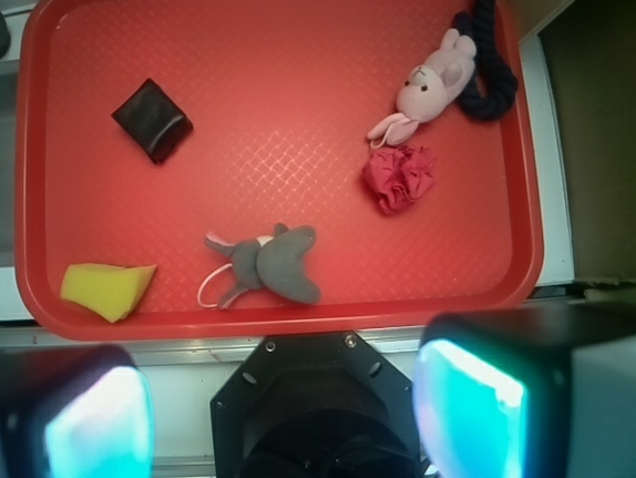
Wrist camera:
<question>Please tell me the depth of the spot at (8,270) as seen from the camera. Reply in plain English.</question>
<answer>The depth is 27.6 cm.</answer>
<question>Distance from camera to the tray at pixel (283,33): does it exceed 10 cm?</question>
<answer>yes</answer>
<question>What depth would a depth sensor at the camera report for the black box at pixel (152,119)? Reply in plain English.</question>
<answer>Depth: 26.1 cm.</answer>
